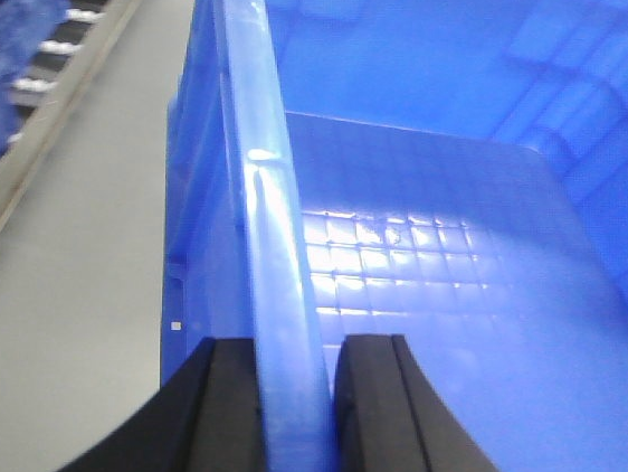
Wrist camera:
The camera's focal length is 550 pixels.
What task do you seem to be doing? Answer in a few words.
Handling a blue plastic object

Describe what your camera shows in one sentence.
A close-up of glossy blue plastic surfaces with a rounded blue edge running down the middle, dark gripper fingers at the bottom, and a blurry grey surface on the left.

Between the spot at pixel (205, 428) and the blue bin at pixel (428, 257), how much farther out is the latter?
27.7 centimeters

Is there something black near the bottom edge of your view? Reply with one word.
Yes

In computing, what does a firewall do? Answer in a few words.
Filters network traffic

